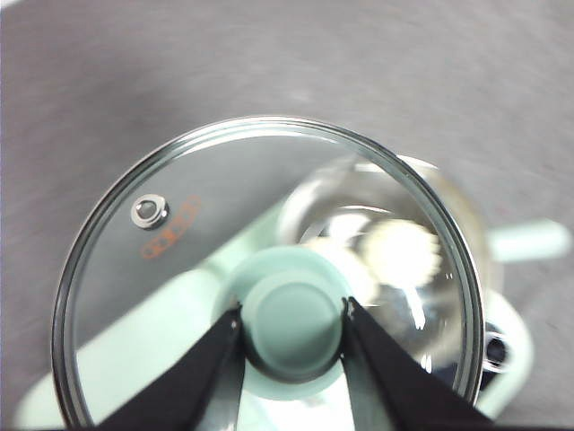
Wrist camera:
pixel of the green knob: column 293, row 319
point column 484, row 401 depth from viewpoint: 0.346 metres
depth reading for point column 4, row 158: 0.409 metres
